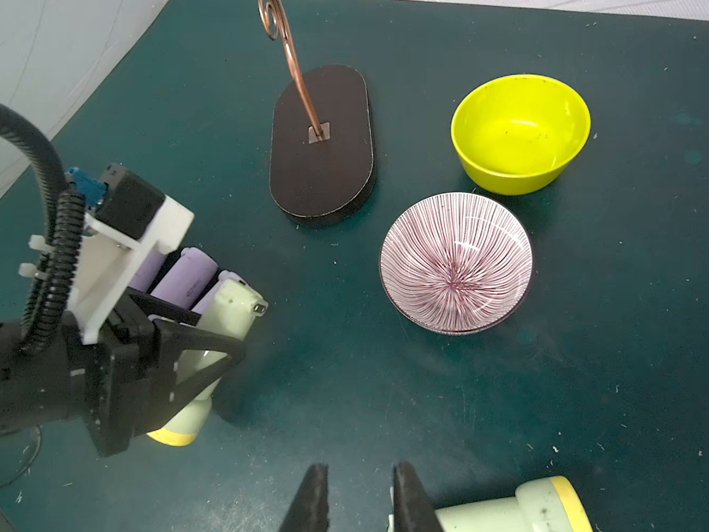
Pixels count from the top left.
Am I closer to the striped bowl at pixel <457, 260> or to the lime bowl at pixel <521, 121>?
Answer:
the striped bowl
